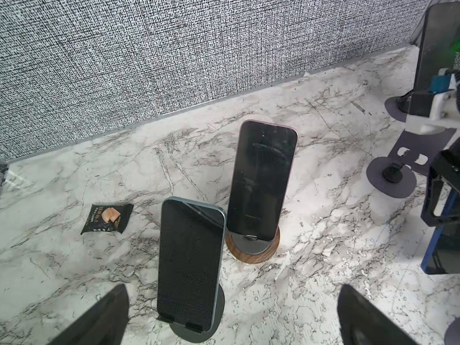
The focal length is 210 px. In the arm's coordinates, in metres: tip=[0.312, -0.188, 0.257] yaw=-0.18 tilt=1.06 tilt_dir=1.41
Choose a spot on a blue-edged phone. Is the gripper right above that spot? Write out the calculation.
Blue-edged phone: pixel (194, 222)
Spot straight below the gripper: (236, 315)
Error right in the picture ≈ -0.041 m
Error up in the picture ≈ 0.072 m
Picture right, in the arm's axes = (cos(yaw), sin(yaw)) = (cos(-0.18), sin(-0.18)) = (0.984, -0.179)
Picture up, in the arm's axes = (-sin(yaw), cos(yaw)) = (0.179, 0.984)
Move = error right × picture right + error up × picture up = -0.041 × (0.984, -0.179) + 0.072 × (0.179, 0.984) = (-0.027, 0.078) m
Target = tip + move = (0.312, -0.188) + (-0.027, 0.078) = (0.285, -0.110) m
Length of the move = √((-0.027)² + 0.078²) = 0.083 m
Lined up (within 0.02 m)? 0.083 ≥ 0.02, so no
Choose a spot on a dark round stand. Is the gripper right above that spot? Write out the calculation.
Dark round stand: pixel (391, 176)
Spot straight below the gripper: (236, 315)
Error right in the picture ≈ 0.289 m
Error up in the picture ≈ 0.202 m
Picture right, in the arm's axes = (cos(yaw), sin(yaw)) = (cos(-0.18), sin(-0.18)) = (0.984, -0.179)
Picture up, in the arm's axes = (-sin(yaw), cos(yaw)) = (0.179, 0.984)
Move = error right × picture right + error up × picture up = 0.289 × (0.984, -0.179) + 0.202 × (0.179, 0.984) = (0.321, 0.147) m
Target = tip + move = (0.312, -0.188) + (0.321, 0.147) = (0.633, -0.041) m
Length of the move = √(0.321² + 0.147²) = 0.353 m
Lined up (within 0.02 m)? 0.353 ≥ 0.02, so no
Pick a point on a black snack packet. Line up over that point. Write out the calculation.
Black snack packet: pixel (108, 217)
Spot straight below the gripper: (236, 315)
Error right in the picture ≈ -0.222 m
Error up in the picture ≈ 0.136 m
Picture right, in the arm's axes = (cos(yaw), sin(yaw)) = (cos(-0.18), sin(-0.18)) = (0.984, -0.179)
Picture up, in the arm's axes = (-sin(yaw), cos(yaw)) = (0.179, 0.984)
Move = error right × picture right + error up × picture up = -0.222 × (0.984, -0.179) + 0.136 × (0.179, 0.984) = (-0.194, 0.174) m
Target = tip + move = (0.312, -0.188) + (-0.194, 0.174) = (0.118, -0.014) m
Length of the move = √((-0.194)² + 0.174²) = 0.261 m
Lined up to begin with (within 0.02 m)? 0.261 ≥ 0.02, so no
